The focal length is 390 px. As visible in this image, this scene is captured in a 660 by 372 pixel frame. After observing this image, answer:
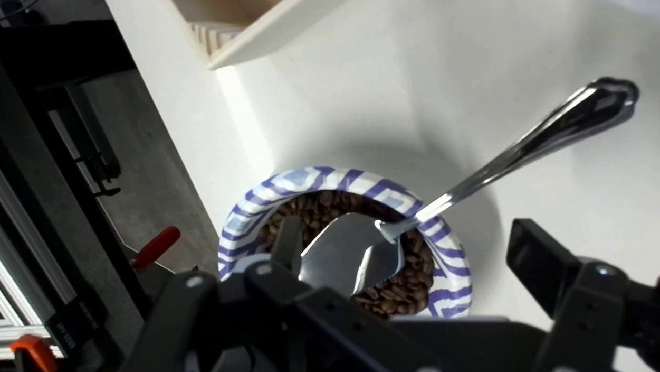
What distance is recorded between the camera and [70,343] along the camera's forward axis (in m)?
0.33

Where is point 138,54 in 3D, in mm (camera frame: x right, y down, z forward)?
(-116, -79, 234)

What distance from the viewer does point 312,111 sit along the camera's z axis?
0.730 feet

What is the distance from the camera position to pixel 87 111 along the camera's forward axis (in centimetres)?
129.7

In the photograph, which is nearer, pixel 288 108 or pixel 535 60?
pixel 535 60

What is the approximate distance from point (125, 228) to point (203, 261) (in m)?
0.34

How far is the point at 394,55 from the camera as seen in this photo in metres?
0.20

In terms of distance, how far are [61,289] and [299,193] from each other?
0.27 meters

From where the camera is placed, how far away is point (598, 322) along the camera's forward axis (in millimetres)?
86

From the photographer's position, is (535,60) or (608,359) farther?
(535,60)

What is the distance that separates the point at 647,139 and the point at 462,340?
0.561 ft

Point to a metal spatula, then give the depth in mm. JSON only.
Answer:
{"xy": [354, 248], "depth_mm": 214}

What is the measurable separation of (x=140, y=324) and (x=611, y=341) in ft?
1.21

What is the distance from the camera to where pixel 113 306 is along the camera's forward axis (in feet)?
1.15

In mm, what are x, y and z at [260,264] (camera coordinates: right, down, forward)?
(-21, 23, 116)

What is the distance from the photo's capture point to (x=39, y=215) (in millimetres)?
323

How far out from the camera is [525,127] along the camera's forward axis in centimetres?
20.0

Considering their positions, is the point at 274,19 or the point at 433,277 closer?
the point at 274,19
